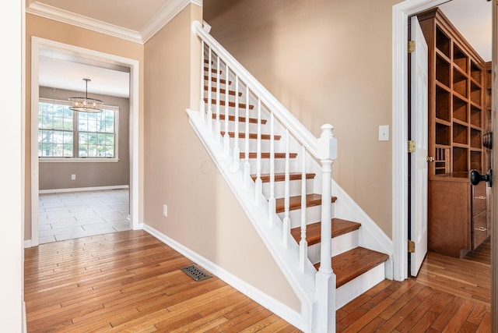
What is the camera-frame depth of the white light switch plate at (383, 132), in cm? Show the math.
Edge pixels: (383, 125), (383, 141)
True span across the view: about 12.2 cm
Span in pixels = 141 - 125 = 16 px
Focal length: about 280 px
Distance = focal length * true span / span in pixels = 280 * 12.2 / 16 = 213.5 cm
